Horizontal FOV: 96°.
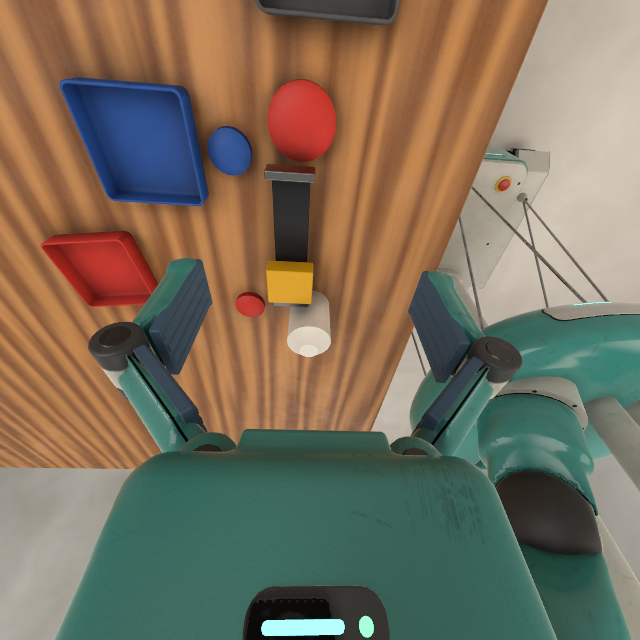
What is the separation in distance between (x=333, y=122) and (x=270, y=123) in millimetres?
66

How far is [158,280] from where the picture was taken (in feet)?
1.497

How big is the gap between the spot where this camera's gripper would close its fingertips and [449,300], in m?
0.059

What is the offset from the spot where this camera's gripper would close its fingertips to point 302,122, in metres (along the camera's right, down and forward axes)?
(-0.015, -0.186, 0.160)

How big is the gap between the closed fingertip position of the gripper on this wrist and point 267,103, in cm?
27.4

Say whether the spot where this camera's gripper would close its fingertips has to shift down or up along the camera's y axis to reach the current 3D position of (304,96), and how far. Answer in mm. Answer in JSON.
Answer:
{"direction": "up", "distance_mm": 203}

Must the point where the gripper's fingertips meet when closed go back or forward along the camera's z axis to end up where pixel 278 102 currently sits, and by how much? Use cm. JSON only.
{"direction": "forward", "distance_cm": 15.1}

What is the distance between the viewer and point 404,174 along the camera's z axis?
0.352 metres

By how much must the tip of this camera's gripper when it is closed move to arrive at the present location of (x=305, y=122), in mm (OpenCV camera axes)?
(-12, -186, 160)

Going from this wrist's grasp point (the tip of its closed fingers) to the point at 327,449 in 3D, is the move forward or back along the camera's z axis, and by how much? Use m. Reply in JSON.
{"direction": "back", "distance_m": 0.076}

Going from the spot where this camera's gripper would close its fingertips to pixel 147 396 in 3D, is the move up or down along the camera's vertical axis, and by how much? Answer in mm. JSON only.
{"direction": "down", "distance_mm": 38}

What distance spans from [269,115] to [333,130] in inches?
2.66

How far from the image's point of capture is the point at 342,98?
0.984ft

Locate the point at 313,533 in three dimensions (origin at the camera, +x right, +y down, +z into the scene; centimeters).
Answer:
(-0.1, 3.4, 4.5)

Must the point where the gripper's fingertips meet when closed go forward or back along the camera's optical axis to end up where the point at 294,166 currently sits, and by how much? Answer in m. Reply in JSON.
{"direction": "forward", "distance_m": 0.185}

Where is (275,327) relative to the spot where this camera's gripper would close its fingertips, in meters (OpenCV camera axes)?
(-0.079, 0.030, 0.396)

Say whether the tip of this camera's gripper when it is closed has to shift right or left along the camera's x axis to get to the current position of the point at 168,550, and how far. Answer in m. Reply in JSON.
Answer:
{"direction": "left", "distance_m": 0.019}

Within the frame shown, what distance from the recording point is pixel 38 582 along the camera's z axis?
216.5 cm

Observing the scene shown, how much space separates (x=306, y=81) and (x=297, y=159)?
0.226 ft

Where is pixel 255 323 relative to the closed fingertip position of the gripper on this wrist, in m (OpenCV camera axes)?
(-0.114, 0.022, 0.389)
